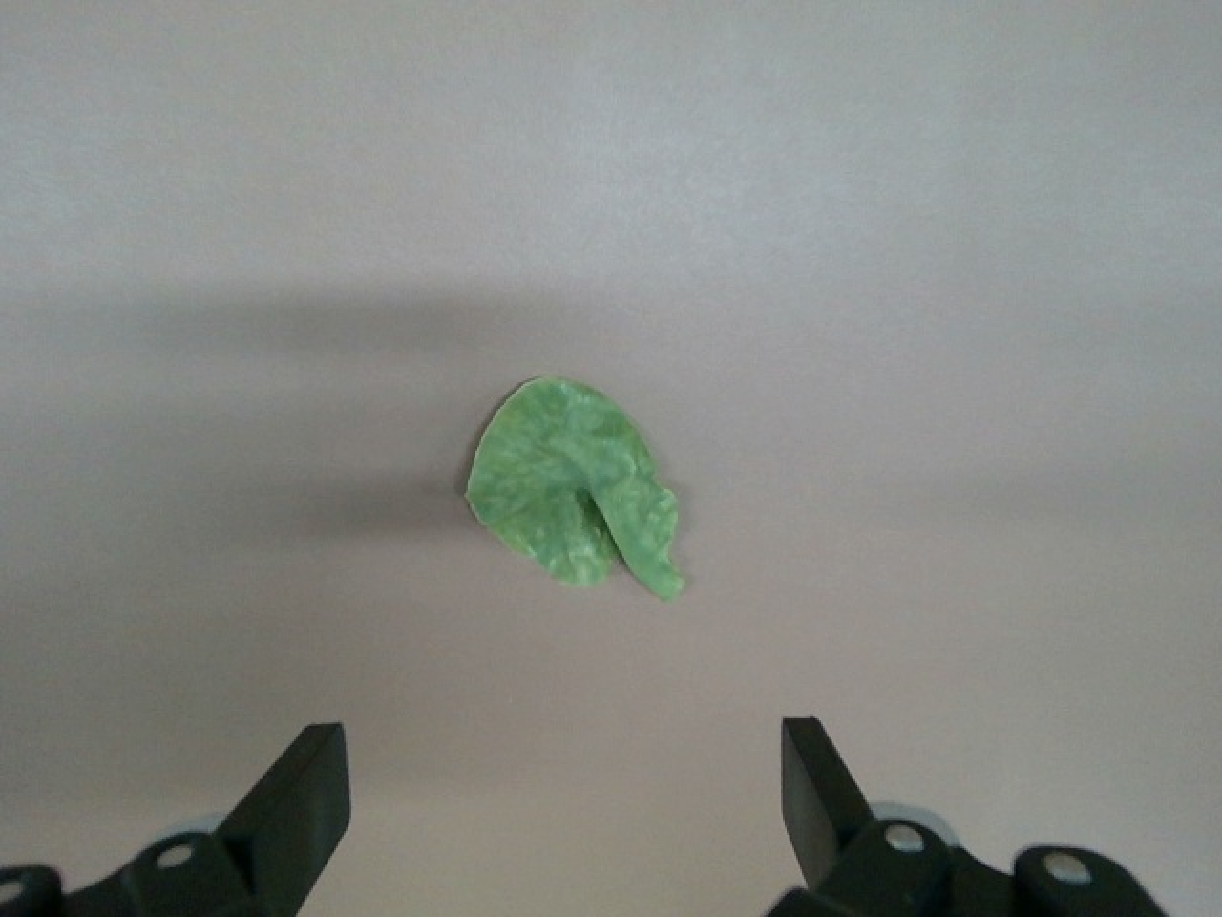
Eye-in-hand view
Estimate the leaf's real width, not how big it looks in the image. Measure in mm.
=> about 118 mm
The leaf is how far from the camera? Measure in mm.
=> about 399 mm
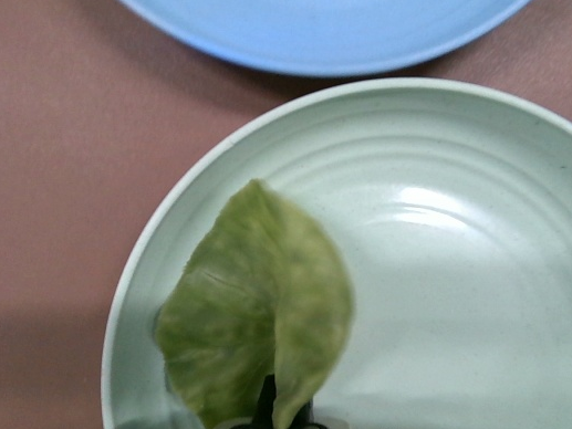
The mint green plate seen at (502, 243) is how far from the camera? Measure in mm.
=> about 151 mm
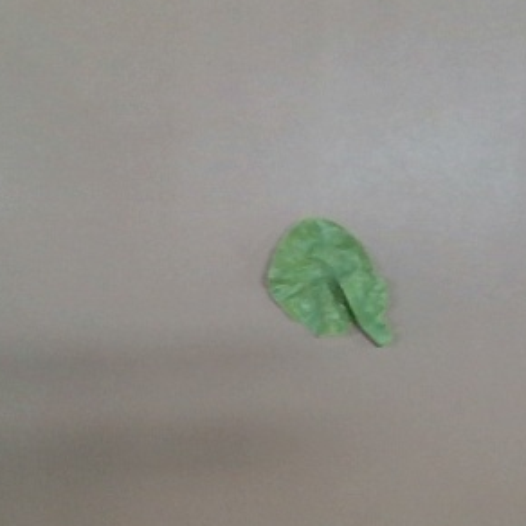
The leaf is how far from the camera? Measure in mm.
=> about 672 mm
